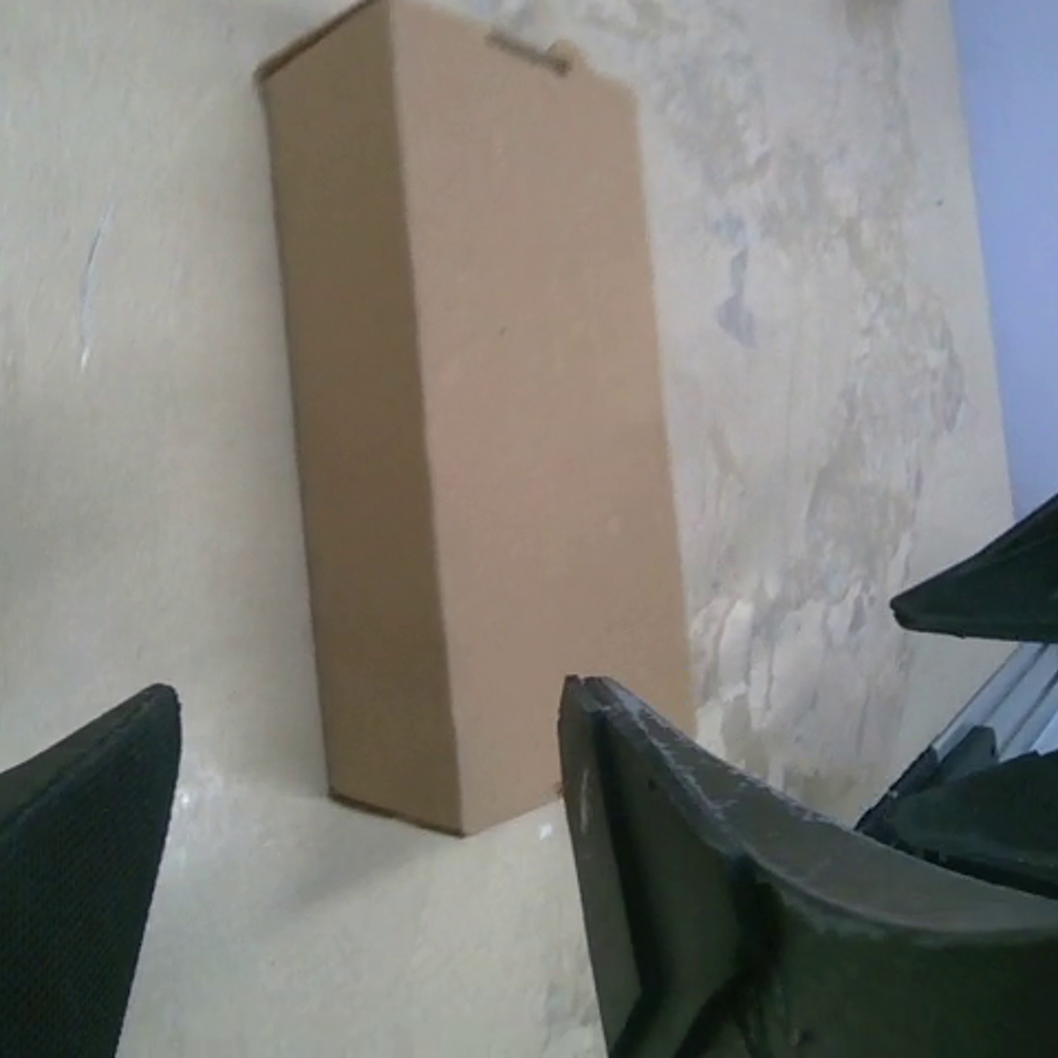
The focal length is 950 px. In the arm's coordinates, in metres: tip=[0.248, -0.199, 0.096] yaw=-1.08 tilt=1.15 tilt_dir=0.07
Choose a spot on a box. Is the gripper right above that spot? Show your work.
Box: pixel (455, 137)
Where the gripper would land: (141, 685)
Offset right in the image ≈ 0.039 m
Offset up in the image ≈ 0.119 m
Image right, in the arm's axes = (cos(yaw), sin(yaw)) = (cos(-1.08), sin(-1.08)) = (0.471, -0.882)
Image up, in the arm's axes = (-sin(yaw), cos(yaw)) = (0.882, 0.471)
Move = offset right × image right + offset up × image up = 0.039 × (0.471, -0.882) + 0.119 × (0.882, 0.471) = (0.123, 0.022) m
Goal = tip + move = (0.248, -0.199) + (0.123, 0.022) = (0.371, -0.177) m
Length of the move = √(0.123² + 0.022²) = 0.125 m
Lined up (within 0.02 m)? 0.125 ≥ 0.02, so no
